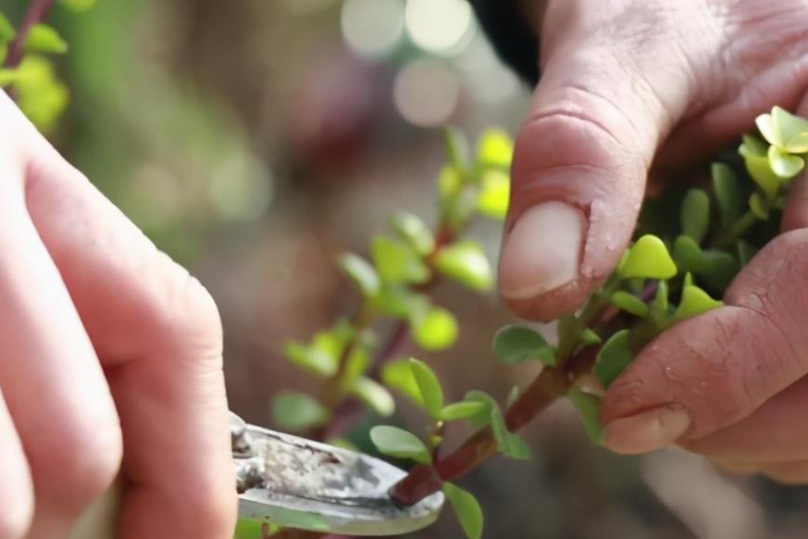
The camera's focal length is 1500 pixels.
### Estimate the reddish brown stem at (485, 435)'s real width, not how big it looks in the image.
0.004 m

### distance from camera to the reddish brown stem at (485, 435)?
A: 0.252 m B: 0.117 m
A: 0.252 m

